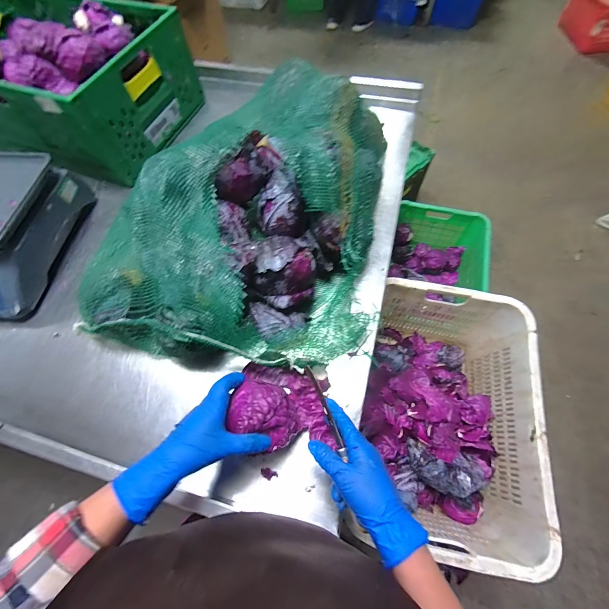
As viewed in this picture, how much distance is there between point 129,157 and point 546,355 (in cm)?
165.1

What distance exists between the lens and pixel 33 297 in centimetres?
59.1

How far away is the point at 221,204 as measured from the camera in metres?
0.538

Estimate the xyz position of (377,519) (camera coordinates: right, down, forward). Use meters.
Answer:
(0.076, 0.222, 0.298)

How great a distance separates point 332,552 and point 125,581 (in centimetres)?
16.7

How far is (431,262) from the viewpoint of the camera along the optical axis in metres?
1.351

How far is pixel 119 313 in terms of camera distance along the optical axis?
19.19 inches

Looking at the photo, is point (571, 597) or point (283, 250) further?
point (571, 597)

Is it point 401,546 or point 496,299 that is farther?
point 496,299

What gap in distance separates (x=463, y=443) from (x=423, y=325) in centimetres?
35.8

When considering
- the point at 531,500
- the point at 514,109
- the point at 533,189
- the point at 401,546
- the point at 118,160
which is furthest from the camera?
the point at 514,109

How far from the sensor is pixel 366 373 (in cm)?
52.1

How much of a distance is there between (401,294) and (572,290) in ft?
3.666

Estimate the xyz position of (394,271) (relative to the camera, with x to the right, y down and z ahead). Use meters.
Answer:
(0.416, -0.153, 1.329)

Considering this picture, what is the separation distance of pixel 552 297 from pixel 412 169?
2.901 ft

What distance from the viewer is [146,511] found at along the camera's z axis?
0.294 m

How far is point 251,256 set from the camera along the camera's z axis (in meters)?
0.485

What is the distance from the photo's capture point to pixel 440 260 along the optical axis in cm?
134.2

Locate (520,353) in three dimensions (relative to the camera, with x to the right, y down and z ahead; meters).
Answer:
(0.556, 0.125, 0.741)

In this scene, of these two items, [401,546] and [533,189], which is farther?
[533,189]

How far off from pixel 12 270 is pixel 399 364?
0.935 meters

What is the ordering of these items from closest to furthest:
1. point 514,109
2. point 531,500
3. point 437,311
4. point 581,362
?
point 531,500
point 437,311
point 581,362
point 514,109

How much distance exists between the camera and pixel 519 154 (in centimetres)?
167.5
